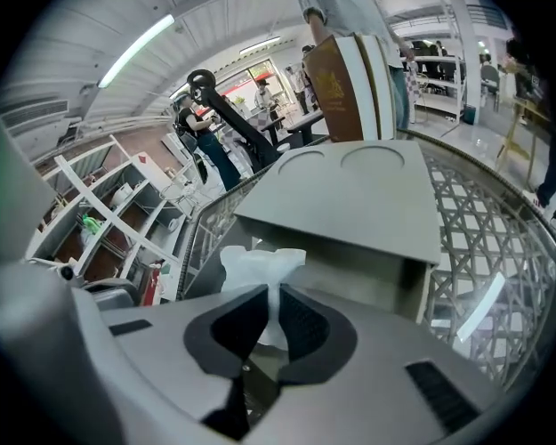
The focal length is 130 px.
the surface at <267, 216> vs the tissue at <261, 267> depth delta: 4.6 cm
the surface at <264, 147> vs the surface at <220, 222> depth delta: 34.8 cm
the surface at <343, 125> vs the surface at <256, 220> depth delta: 7.0 cm
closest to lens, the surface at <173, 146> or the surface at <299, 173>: the surface at <299, 173>
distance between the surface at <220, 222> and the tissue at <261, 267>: 25.6 cm
